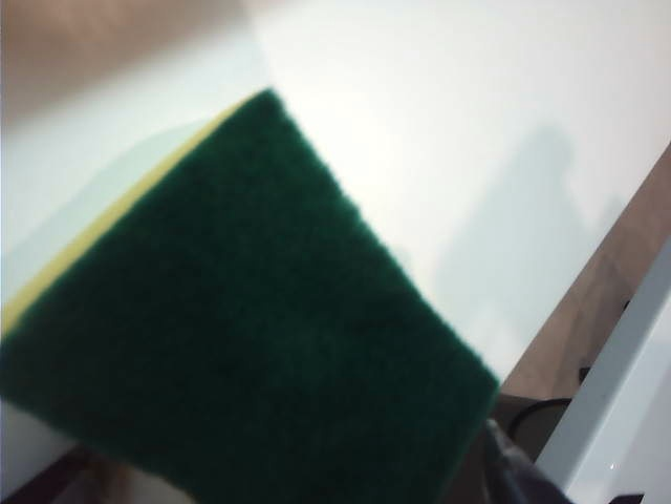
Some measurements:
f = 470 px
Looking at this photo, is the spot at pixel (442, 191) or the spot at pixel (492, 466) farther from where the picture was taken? My answer is the spot at pixel (442, 191).
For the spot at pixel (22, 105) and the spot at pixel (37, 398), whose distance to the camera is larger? That's the spot at pixel (22, 105).
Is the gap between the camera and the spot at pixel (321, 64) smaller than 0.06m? No
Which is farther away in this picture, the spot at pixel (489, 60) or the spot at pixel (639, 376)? The spot at pixel (639, 376) is further away.
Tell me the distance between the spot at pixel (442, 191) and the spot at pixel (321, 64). I get 0.059m.
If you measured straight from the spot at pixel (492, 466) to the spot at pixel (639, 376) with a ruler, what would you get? The distance is about 0.232m.
